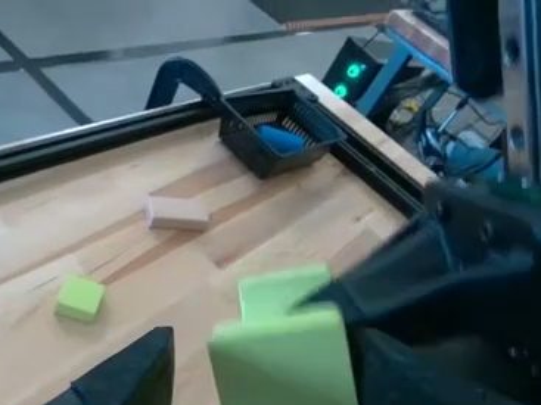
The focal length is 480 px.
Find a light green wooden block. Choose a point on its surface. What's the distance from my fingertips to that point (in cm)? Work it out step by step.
Where the fingertips would meet: pixel (271, 353), depth ≈ 11.0 cm
Light green wooden block: pixel (286, 374), depth ≈ 10.8 cm
Ahead = object depth - fingertip depth = 10.8 - 11.0 = -0.2 cm
Right of the fingertips ≈ 0.3 cm
Down from the fingertips ≈ 0.5 cm
Total distance = √(ahead² + right² + down²) = √((-0.2)² + 0.3² + 0.5²) = 0.6 cm
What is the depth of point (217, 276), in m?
0.47
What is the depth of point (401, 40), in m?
1.59
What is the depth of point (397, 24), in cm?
158.4
